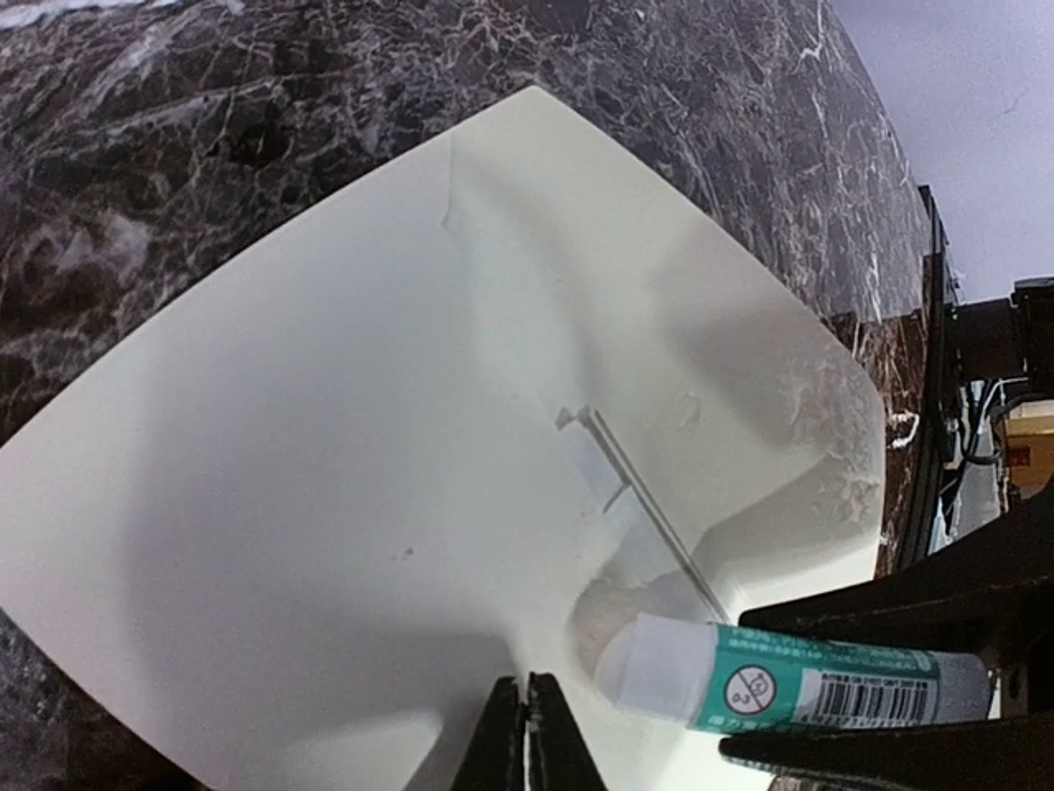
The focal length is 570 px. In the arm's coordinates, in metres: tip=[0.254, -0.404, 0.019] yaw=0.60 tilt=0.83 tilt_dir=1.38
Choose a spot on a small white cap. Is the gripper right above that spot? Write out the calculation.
Small white cap: at (656, 666)
Going straight down, the gripper lands at: (511, 690)
Offset right in the image ≈ 0.022 m
Offset up in the image ≈ 0.003 m
Image right, in the arm's axes = (cos(yaw), sin(yaw)) = (cos(0.60), sin(0.60)) = (0.825, 0.565)
Image up, in the arm's axes = (-sin(yaw), cos(yaw)) = (-0.565, 0.825)
Move = offset right * image right + offset up * image up = 0.022 * (0.825, 0.565) + 0.003 * (-0.565, 0.825) = (0.016, 0.015) m
Goal = tip + move = (0.254, -0.404) + (0.016, 0.015) = (0.270, -0.389) m
Length of the move = sqrt(0.016^2 + 0.015^2) = 0.022 m
Lined up (within 0.02 m)? 0.022 >= 0.02, so no
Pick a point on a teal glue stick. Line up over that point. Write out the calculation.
Teal glue stick: at (712, 676)
Going straight down, the gripper lands at: (511, 690)
Offset right in the image ≈ 0.027 m
Offset up in the image ≈ 0.001 m
Image right, in the arm's axes = (cos(yaw), sin(yaw)) = (cos(0.60), sin(0.60)) = (0.825, 0.565)
Image up, in the arm's axes = (-sin(yaw), cos(yaw)) = (-0.565, 0.825)
Move = offset right * image right + offset up * image up = 0.027 * (0.825, 0.565) + 0.001 * (-0.565, 0.825) = (0.022, 0.016) m
Goal = tip + move = (0.254, -0.404) + (0.022, 0.016) = (0.276, -0.388) m
Length of the move = sqrt(0.022^2 + 0.016^2) = 0.027 m
Lined up already (within 0.02 m)? 0.027 >= 0.02, so no
